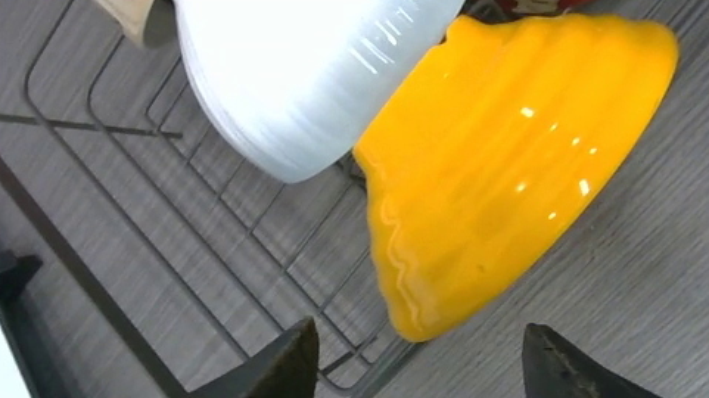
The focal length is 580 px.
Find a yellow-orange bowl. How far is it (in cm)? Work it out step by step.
Location: (497, 173)
Opposite edges: (378, 282), (605, 15)
Apparent size = sqrt((605 - 378)**2 + (282 - 15)**2) = 350 px
Real size ~ 9.9 cm
Distance = focal length * real size / apparent size = 580 * 9.9 / 350 = 16.4 cm
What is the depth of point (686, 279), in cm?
25.2
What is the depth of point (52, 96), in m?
0.385
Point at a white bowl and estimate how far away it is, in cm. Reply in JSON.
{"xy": [320, 25], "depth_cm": 15.8}
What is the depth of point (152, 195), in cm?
35.5
